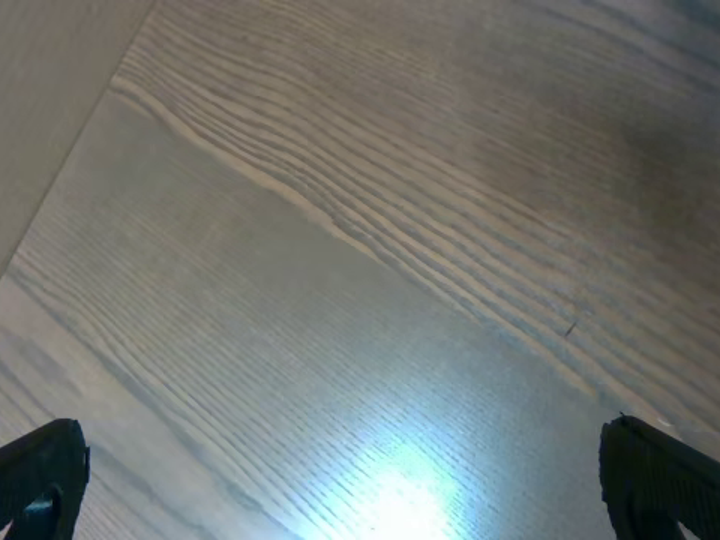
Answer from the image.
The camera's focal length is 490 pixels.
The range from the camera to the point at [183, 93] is 0.399 m.
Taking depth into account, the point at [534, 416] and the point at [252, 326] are 0.202 m apart.
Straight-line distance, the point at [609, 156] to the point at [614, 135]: 0.014 m.
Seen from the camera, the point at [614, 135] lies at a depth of 0.300 m.
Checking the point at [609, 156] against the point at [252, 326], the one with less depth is the point at [609, 156].
